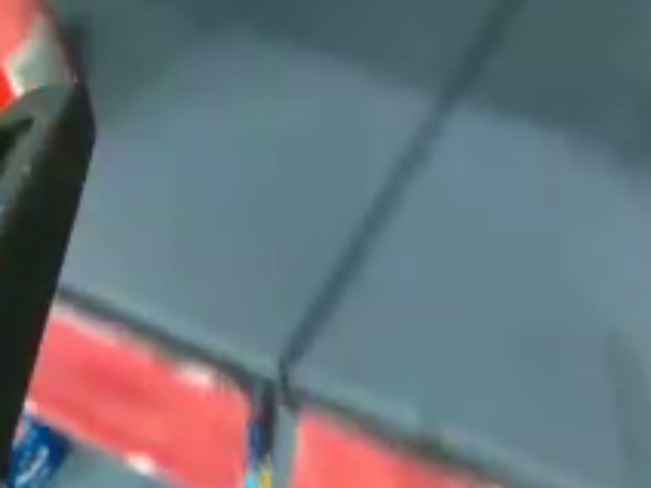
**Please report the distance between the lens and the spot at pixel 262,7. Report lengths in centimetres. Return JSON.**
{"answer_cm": 40.6}

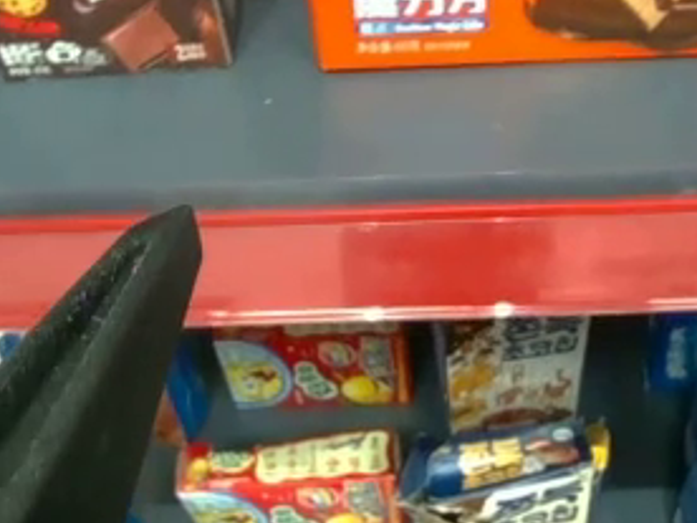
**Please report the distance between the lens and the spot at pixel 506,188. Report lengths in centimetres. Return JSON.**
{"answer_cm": 27.3}

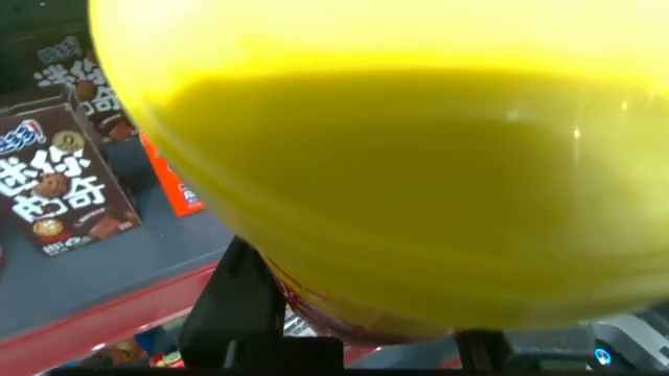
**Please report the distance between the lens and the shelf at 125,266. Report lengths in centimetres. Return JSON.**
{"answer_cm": 32.4}

